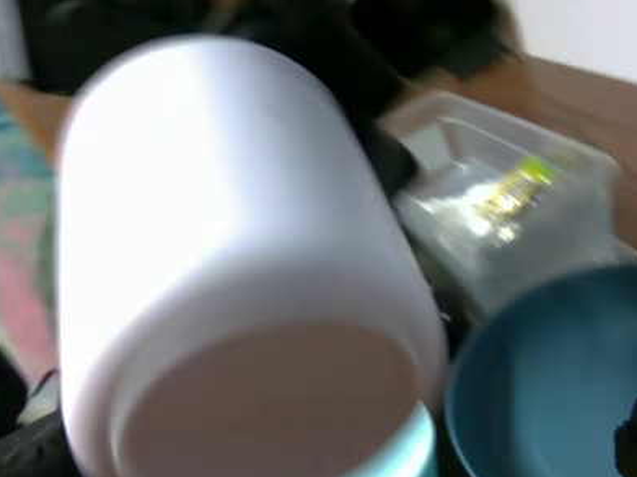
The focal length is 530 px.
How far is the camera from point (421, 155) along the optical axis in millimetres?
658

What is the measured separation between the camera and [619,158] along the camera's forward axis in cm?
56.0

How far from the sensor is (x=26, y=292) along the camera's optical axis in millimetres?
975

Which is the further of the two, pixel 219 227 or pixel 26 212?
pixel 26 212

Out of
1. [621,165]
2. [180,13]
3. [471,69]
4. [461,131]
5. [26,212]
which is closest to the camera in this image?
[471,69]

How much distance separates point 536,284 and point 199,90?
33.1 centimetres

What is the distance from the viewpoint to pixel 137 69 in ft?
0.358

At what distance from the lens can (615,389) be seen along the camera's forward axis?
33.9 cm

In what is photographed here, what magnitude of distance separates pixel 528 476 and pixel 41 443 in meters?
0.317

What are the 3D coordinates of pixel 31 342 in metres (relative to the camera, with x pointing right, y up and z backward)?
(-0.514, -0.189, -0.979)

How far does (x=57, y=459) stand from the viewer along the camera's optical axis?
8.3 centimetres

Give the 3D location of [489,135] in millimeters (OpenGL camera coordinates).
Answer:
(191, 114, -578)

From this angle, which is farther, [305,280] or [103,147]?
[103,147]

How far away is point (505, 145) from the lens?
1.808ft

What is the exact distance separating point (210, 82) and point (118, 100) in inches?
0.72

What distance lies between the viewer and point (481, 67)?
0.176 meters

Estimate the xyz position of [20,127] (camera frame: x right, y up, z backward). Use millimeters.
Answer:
(-521, 194, -963)

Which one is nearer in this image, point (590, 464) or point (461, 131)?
point (590, 464)

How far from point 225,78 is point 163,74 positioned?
0.48 inches

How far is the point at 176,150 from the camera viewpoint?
0.289 ft

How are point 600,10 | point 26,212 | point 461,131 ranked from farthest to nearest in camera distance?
point 26,212
point 600,10
point 461,131

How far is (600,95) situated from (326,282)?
76.5cm

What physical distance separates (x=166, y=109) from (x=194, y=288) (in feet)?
0.138
